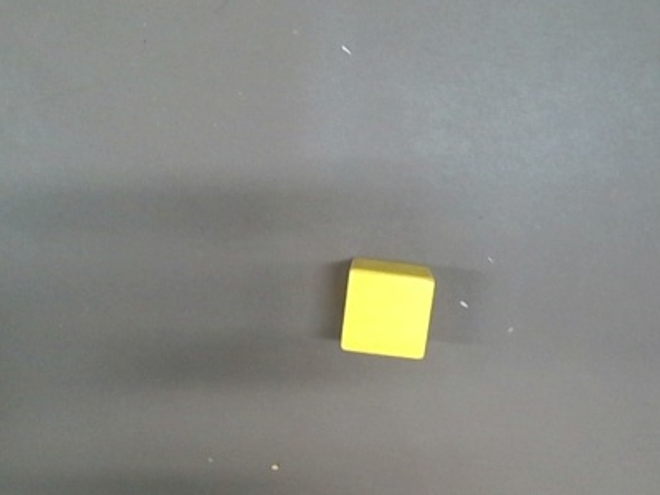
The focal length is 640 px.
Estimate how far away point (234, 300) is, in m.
0.414
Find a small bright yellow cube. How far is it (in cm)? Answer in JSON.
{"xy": [389, 295], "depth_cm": 36.8}
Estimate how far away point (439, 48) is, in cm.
37.9
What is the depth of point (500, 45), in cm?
37.9
